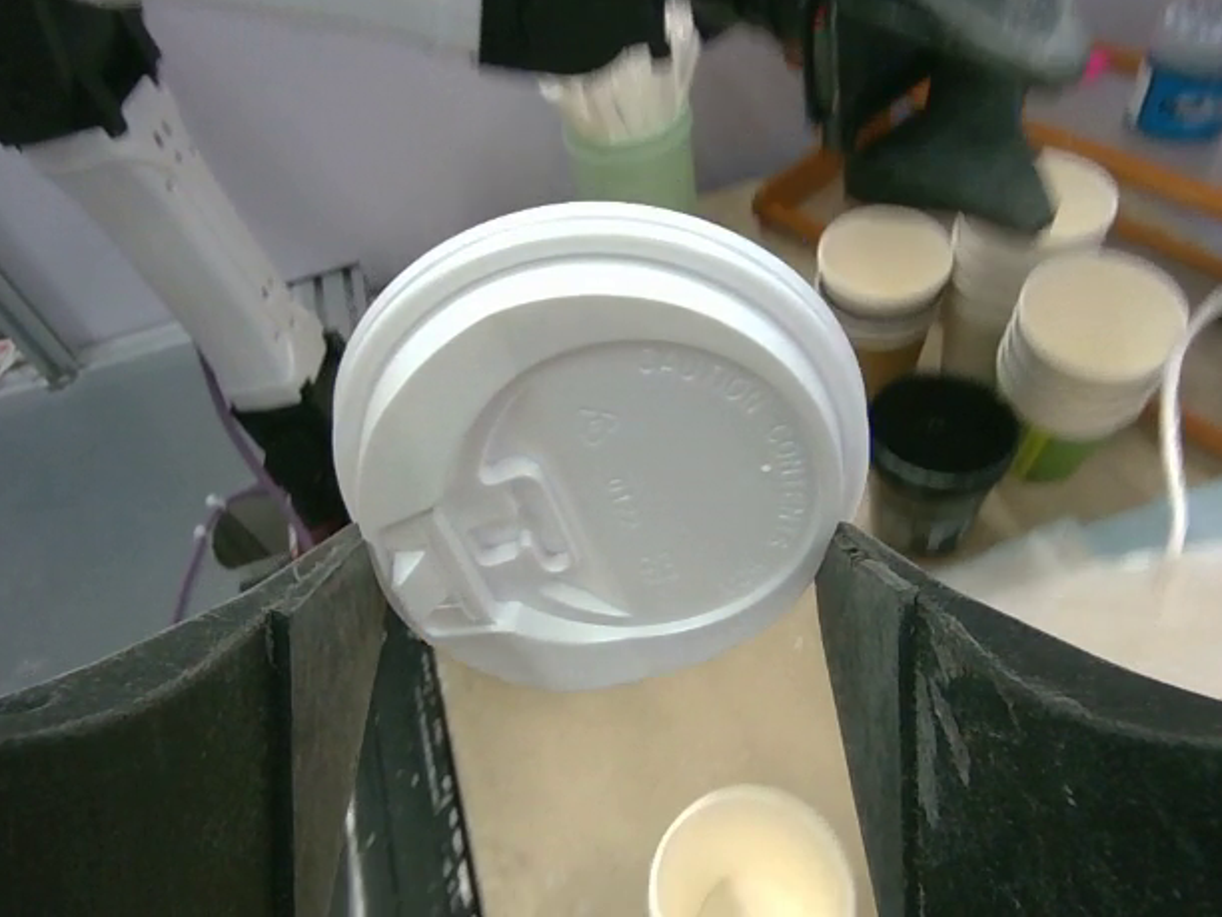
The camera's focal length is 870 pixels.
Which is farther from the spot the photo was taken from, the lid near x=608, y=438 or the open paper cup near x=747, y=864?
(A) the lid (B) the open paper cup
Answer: (B) the open paper cup
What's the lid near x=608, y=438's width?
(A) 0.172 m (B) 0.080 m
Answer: (B) 0.080 m
